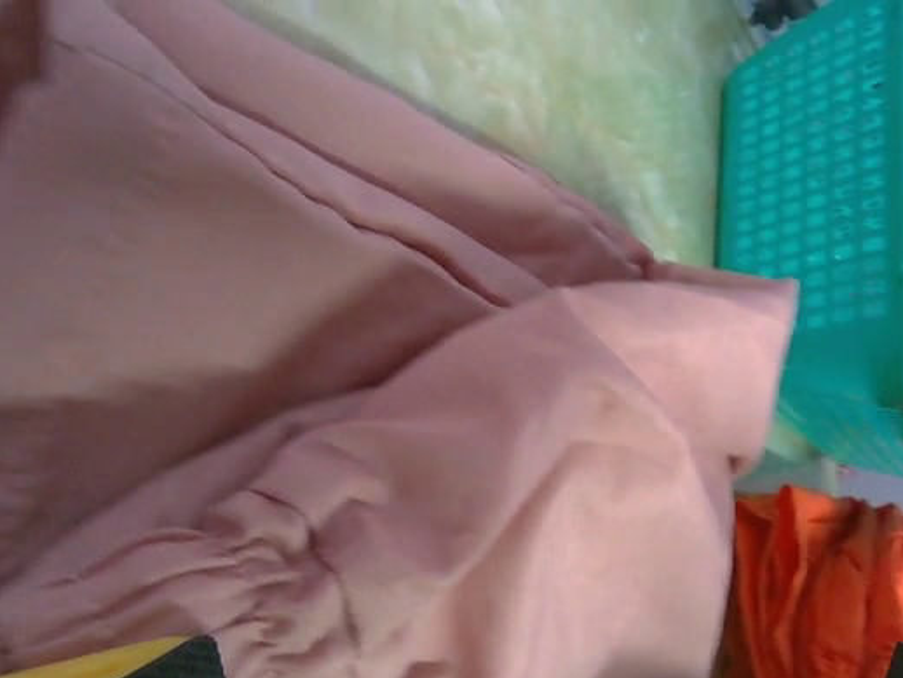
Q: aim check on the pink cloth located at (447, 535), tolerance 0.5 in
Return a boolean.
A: False
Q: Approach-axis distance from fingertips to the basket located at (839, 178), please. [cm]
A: 27.8 cm.
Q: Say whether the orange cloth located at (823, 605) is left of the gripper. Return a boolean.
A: False
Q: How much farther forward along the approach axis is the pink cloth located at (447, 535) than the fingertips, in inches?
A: 1.9 in.
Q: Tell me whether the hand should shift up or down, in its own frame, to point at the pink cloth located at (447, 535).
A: Down.
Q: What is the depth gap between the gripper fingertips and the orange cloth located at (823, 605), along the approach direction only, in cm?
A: 21.2 cm.
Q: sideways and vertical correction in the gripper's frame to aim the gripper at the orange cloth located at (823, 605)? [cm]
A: Right 15.0 cm, then down 20.2 cm.
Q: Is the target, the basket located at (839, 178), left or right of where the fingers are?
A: Right.
